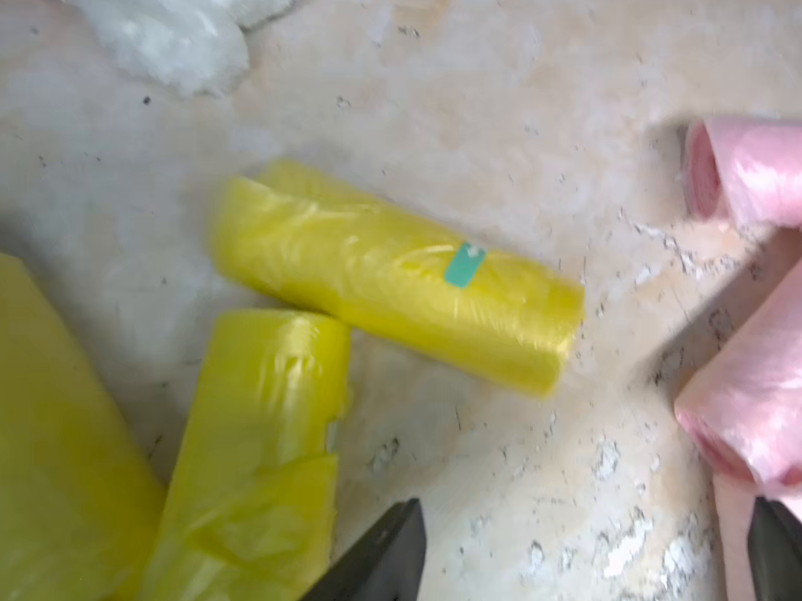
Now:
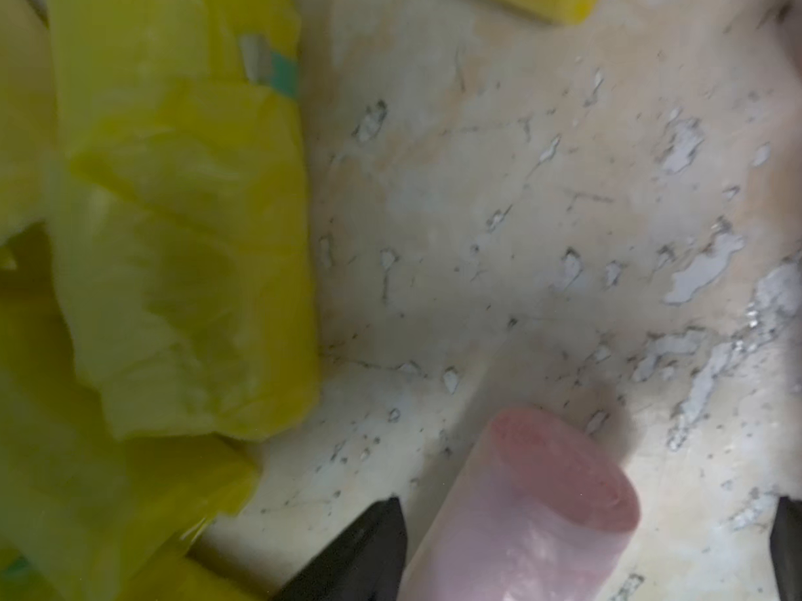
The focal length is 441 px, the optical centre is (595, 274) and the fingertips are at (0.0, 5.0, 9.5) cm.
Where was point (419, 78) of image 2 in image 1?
[426, 422]
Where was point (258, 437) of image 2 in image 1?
out of view
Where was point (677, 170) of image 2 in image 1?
[605, 477]
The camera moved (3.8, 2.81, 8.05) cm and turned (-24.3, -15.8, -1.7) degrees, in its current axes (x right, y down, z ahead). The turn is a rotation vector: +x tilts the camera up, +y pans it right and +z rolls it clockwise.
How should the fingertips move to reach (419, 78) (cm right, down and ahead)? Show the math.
Match in image 1: (426, 422)
Lens distortion: small, but non-square pixels can throw off triangulation
Depth ≈ 13.8 cm
Right of the camera ≈ -5.5 cm
Down from the camera ≈ -5.7 cm
From the fingertips = (right, down, depth) − fingertips = (-5.5, -5.7, 13.8) − (0.0, 5.0, 9.5) = (-5.5, -10.7, 4.3) cm
Between the fingers? no
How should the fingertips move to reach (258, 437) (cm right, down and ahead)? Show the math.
Match in image 1: out of view, so can't triangulate
Depth ≈ 12.4 cm
Right of the camera ≈ -9.5 cm
Down from the camera ≈ 4.3 cm
From the fingertips = (right, down, depth) − fingertips = (-9.5, 4.3, 12.4) − (0.0, 5.0, 9.5) = (-9.5, -0.7, 2.9) cm
Between the fingers? no
